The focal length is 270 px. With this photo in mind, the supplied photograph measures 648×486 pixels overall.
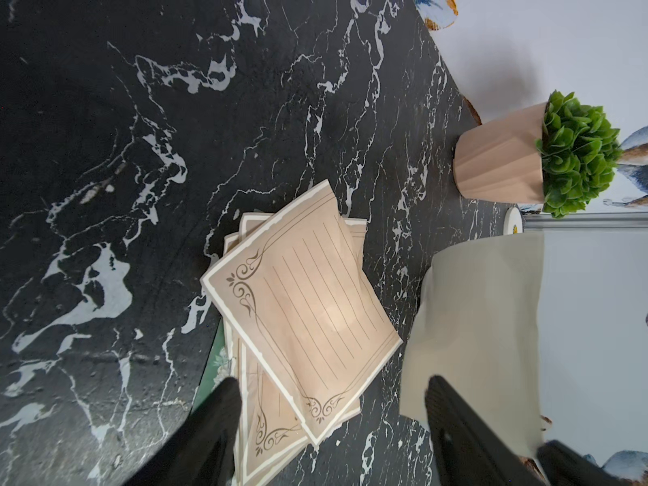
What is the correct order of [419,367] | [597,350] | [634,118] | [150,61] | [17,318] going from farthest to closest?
[597,350]
[634,118]
[419,367]
[150,61]
[17,318]

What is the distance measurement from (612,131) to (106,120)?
49.3 cm

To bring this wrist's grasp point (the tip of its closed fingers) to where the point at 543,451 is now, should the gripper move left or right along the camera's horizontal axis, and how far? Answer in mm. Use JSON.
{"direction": "right", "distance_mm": 136}

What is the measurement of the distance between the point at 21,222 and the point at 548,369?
0.957m

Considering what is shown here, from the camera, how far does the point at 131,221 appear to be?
163 millimetres

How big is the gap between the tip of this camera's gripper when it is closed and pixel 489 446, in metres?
0.048

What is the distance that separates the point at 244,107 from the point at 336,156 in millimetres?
96

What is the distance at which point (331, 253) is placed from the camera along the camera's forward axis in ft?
0.757

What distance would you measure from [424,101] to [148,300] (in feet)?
1.260

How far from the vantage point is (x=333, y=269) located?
0.233 meters

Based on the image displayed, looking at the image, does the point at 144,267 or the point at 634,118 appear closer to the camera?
the point at 144,267

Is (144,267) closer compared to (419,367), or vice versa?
(144,267)

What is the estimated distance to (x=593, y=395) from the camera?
609 mm

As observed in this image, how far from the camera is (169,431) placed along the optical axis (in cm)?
18.1

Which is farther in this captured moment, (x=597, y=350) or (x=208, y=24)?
(x=597, y=350)

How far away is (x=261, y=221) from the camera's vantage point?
19.9 centimetres

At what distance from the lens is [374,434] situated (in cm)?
32.3

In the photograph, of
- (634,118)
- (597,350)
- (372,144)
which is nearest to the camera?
(372,144)

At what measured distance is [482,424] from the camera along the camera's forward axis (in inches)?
2.81

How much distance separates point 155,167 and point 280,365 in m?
0.151

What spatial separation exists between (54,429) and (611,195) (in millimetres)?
958

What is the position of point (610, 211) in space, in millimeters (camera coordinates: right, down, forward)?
(733, -75, 659)

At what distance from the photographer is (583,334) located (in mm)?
653

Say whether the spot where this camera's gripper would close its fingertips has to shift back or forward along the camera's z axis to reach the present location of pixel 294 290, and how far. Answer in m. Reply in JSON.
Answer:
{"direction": "forward", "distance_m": 0.113}

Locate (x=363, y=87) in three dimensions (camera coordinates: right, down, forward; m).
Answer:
(0.042, -0.157, 0.287)

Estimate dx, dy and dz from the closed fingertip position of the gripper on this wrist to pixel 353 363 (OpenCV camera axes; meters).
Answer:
(0.024, 0.058, 0.161)

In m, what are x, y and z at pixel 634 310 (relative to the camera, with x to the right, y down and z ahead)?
(0.725, 0.148, 0.605)
